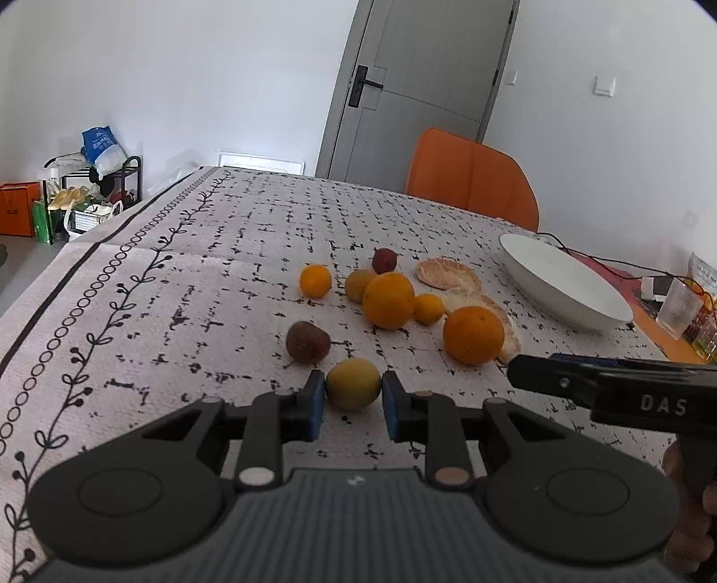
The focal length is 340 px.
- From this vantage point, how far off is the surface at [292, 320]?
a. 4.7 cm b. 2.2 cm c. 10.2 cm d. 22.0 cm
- d
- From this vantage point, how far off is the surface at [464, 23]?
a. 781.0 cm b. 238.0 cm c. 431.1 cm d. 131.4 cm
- d
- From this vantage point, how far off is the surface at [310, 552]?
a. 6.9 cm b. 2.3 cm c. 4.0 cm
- c
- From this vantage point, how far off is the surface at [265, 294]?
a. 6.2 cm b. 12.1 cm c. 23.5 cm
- c
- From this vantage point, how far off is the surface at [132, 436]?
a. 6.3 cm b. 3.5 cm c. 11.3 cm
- a
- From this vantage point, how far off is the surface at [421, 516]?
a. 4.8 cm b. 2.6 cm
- a
